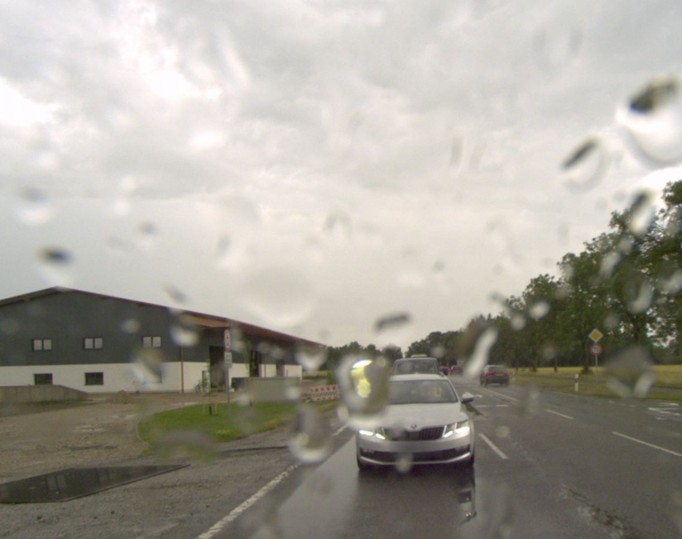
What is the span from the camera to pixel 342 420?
54.1 feet

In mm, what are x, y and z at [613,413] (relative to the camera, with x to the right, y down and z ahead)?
(8899, 4554, 14955)

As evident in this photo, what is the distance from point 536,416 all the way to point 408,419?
357 inches

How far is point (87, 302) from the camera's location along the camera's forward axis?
5412 centimetres

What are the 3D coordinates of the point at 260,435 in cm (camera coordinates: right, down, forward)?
(-222, 470, 1422)

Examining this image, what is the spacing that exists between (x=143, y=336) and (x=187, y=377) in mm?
5675

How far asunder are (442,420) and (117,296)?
167ft

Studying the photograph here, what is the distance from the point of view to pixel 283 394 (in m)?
35.2

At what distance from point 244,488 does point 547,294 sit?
51.8m

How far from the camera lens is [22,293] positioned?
54.1m

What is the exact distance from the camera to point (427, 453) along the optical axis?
21.2ft

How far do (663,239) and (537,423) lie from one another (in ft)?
64.6

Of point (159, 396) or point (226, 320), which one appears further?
point (226, 320)

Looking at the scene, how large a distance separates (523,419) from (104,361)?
48.8 metres

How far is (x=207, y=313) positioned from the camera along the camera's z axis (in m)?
51.1

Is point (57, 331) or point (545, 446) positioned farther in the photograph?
point (57, 331)

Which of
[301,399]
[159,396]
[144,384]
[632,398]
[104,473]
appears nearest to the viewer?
[104,473]

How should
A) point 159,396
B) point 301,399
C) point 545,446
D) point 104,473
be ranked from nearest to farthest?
point 545,446
point 104,473
point 301,399
point 159,396

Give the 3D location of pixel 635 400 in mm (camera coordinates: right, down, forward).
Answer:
(12896, 5539, 19973)

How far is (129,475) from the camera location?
947cm

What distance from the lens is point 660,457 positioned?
297 inches

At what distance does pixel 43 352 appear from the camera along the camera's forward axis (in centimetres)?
5387

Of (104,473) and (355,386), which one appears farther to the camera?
(355,386)
